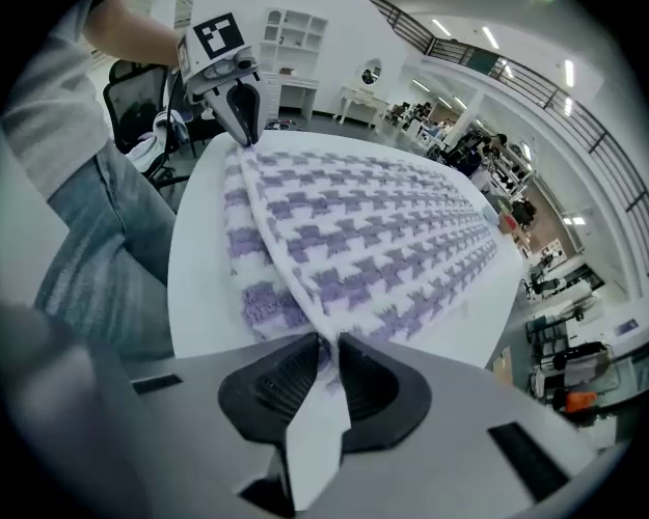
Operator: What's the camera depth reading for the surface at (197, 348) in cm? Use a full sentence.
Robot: The surface at (197, 348) has a depth from the camera of 9.1 centimeters.
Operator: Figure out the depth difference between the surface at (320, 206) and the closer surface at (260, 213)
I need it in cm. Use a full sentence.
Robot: The camera's distance to the surface at (320, 206) is greater than its distance to the surface at (260, 213) by 3.1 centimeters.
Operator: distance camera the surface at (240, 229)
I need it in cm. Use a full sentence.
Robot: The camera's distance to the surface at (240, 229) comes out to 14.1 centimeters.
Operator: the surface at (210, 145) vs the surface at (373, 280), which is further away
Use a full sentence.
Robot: Between the surface at (210, 145) and the surface at (373, 280), the one lying at greater depth is the surface at (210, 145).
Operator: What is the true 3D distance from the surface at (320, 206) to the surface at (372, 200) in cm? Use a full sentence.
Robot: Measured point to point, the surface at (320, 206) and the surface at (372, 200) are 8.6 centimeters apart.
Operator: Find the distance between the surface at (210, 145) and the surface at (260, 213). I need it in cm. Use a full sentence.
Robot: In the real scene, the surface at (210, 145) and the surface at (260, 213) are separated by 22.8 centimeters, point to point.
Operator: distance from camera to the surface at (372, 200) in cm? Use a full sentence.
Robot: The distance from the camera to the surface at (372, 200) is 21.5 centimeters.
